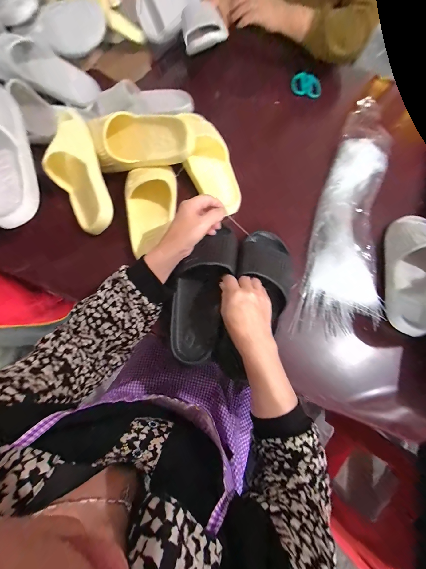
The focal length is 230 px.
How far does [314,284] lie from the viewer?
0.444m

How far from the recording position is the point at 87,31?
22.12 inches

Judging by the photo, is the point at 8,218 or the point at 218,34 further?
the point at 218,34

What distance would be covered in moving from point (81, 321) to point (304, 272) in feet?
1.316

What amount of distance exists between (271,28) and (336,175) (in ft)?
1.550

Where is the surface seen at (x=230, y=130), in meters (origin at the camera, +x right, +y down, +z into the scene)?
(0.072, -0.637, 0.948)

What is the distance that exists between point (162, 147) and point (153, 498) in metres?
0.523

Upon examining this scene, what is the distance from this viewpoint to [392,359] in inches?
16.55

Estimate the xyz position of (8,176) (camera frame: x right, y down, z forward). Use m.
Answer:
(-0.345, -0.182, 0.385)

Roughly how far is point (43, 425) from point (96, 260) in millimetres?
424

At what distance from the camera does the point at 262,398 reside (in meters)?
0.330

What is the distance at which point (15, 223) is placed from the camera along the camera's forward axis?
37.9cm

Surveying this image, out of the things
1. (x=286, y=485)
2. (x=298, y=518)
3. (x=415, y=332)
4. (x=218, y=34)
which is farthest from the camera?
(x=218, y=34)

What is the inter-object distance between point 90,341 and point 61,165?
1.109ft

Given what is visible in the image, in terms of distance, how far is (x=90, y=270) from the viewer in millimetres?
585

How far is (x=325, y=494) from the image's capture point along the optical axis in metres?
0.293

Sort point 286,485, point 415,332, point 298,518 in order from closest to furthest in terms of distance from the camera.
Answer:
point 298,518
point 286,485
point 415,332

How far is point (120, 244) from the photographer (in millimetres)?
588

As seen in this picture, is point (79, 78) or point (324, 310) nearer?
point (324, 310)

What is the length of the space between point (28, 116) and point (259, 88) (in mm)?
735

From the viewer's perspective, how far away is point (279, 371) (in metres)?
0.338

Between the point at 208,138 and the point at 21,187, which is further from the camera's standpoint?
the point at 208,138

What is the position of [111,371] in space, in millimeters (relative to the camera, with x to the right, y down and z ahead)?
(-172, 146, 386)
